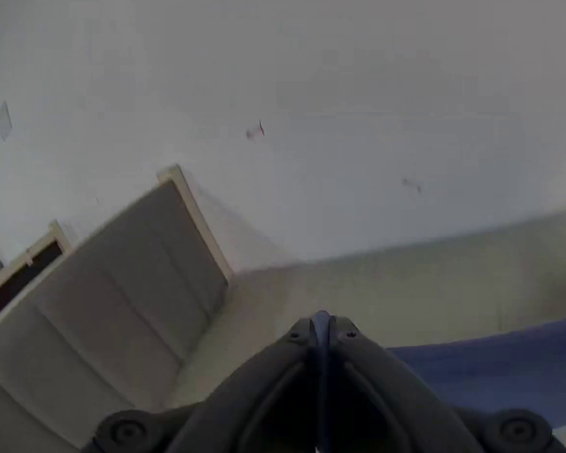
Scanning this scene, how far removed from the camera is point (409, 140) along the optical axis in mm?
538

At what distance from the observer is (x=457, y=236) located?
607 mm

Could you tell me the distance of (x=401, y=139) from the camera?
542mm

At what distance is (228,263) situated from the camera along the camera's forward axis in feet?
2.848

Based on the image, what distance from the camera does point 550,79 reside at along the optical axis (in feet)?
1.151

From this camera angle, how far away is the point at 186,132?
68.0 centimetres

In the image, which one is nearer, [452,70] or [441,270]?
[452,70]

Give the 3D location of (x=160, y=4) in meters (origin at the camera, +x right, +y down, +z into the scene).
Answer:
(-0.337, -0.545, 0.510)

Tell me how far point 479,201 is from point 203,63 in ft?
2.458

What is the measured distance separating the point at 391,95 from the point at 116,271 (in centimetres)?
67.0

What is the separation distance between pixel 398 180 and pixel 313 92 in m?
0.277

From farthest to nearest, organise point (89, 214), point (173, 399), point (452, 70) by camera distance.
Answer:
point (89, 214) → point (173, 399) → point (452, 70)

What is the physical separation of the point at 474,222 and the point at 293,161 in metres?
0.483

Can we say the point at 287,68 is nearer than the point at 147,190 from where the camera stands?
Yes

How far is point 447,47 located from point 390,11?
0.139 metres

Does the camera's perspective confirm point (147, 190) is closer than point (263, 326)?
No

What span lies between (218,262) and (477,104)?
79.9 centimetres

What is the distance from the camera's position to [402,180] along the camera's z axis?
59.0 cm

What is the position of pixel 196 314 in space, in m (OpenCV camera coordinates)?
(-0.227, 0.227, 0.681)

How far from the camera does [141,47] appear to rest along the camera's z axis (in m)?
0.582

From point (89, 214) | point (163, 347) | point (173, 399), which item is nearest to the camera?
point (173, 399)

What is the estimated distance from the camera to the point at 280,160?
2.130 ft

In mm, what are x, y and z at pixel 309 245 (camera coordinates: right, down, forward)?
(72, 52, 753)
